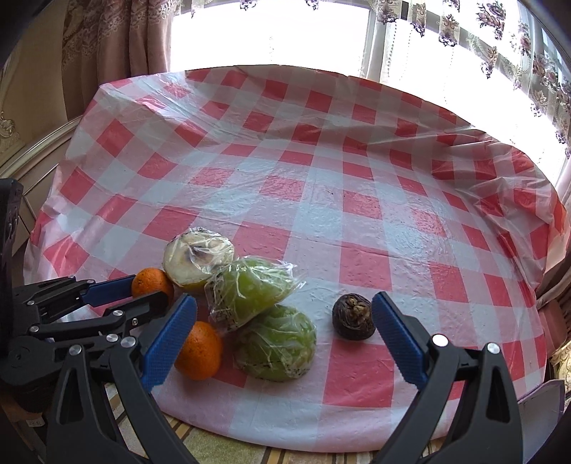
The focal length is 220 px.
How far does the camera sit from the red-checked tablecloth near (321, 178)? In m, please. No need to be exact. Format: JSON
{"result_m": 0.33}
Camera distance of the small dark fruit near (353, 316)? In m, please. No need to be exact. Format: JSON
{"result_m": 0.15}
Depth check: is the surface at (412, 137) in front of the surface at (150, 115) from the camera's point of view? Format: JSON
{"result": false}
Camera-to-surface at (359, 120) range? In m, please. No need to be exact. Format: JSON
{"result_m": 0.45}
